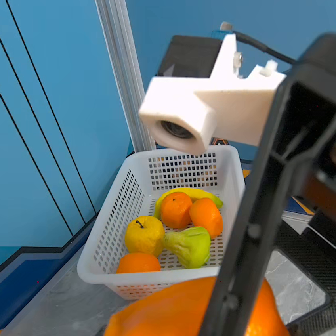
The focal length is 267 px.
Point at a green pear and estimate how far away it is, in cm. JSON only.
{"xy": [189, 244], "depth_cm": 45.5}
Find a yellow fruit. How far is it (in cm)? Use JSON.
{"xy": [144, 235], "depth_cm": 47.6}
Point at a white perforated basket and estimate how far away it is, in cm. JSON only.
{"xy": [110, 211], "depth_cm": 49.4}
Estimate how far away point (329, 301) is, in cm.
13.6
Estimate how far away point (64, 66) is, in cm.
49.9
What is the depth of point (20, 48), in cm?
42.7
